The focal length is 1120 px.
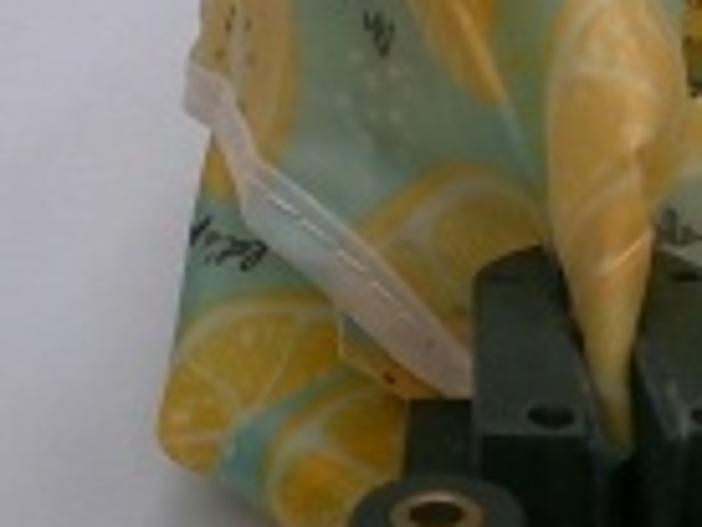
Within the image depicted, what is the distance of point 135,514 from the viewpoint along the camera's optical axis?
0.584 feet

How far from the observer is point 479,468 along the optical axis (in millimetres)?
79

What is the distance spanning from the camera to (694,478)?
7.4 cm

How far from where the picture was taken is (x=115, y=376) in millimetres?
198

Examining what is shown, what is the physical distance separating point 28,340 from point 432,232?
0.114 m

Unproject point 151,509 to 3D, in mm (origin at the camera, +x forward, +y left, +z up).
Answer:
(179, 31, -39)

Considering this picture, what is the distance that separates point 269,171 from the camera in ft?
0.400

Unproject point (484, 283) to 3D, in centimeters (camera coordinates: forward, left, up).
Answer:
(9.9, -1.2, -0.2)

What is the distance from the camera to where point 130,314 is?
20.7 centimetres

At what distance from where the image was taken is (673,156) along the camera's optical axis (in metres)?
0.095

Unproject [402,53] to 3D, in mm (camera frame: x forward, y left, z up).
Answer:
(106, -5, 20)

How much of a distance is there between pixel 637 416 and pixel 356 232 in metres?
0.042

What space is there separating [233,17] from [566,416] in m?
0.076

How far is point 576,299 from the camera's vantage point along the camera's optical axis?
0.094 m

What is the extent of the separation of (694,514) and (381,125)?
5.3 centimetres

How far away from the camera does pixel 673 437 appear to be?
74 mm
